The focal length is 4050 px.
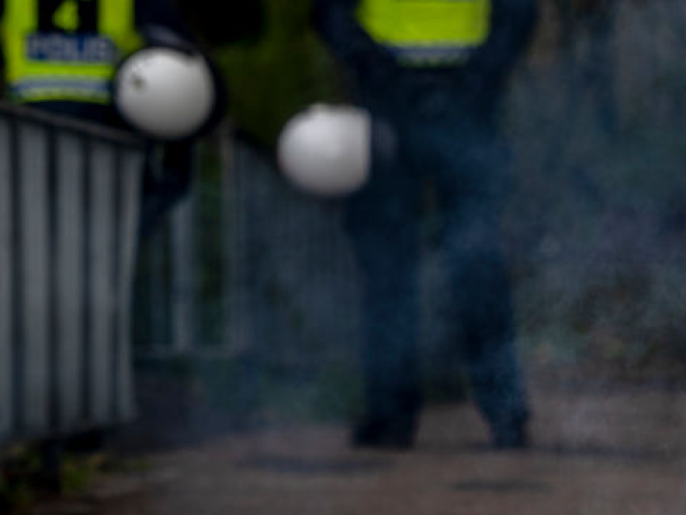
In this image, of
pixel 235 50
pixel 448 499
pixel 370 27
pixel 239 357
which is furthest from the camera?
pixel 235 50

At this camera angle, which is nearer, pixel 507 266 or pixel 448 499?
pixel 448 499

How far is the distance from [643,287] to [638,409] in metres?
7.57

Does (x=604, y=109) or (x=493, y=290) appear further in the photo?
(x=604, y=109)

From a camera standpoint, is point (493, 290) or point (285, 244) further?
point (285, 244)

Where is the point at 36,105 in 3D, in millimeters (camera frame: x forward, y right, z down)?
(15920, -1202, -597)

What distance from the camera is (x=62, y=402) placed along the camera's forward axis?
14.1 metres

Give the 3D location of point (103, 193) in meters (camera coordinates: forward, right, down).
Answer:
(15.21, -0.90, -0.24)

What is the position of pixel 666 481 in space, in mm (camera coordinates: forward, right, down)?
(13793, 1101, 762)

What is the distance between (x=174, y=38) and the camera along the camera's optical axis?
1604 centimetres

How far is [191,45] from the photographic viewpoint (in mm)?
16180

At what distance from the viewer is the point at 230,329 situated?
19.9 meters

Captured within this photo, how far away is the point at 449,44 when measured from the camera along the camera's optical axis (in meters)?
15.7

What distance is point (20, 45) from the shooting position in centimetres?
1577

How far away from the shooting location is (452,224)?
16.1 meters

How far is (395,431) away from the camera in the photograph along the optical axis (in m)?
16.0

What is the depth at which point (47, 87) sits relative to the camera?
15896mm

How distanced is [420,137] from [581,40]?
50.9 ft

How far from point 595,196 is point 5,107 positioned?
52.7 feet

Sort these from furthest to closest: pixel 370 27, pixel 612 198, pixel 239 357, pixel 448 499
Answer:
pixel 612 198, pixel 239 357, pixel 370 27, pixel 448 499

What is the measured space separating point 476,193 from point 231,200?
4.41m

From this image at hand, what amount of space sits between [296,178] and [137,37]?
34.1 inches

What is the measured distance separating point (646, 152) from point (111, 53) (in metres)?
14.4
